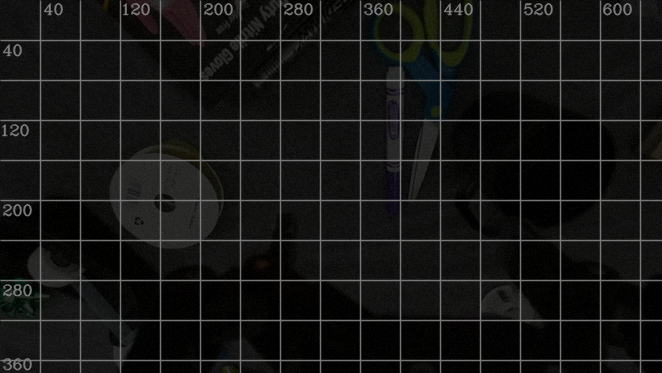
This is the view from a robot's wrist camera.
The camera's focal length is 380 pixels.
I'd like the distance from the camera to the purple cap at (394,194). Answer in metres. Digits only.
0.370
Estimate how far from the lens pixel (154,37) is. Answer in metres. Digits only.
0.260
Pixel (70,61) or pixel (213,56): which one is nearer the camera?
pixel (213,56)
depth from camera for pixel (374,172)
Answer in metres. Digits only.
0.370
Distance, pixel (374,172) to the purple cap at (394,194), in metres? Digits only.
0.029
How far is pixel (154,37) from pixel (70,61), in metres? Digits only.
0.120
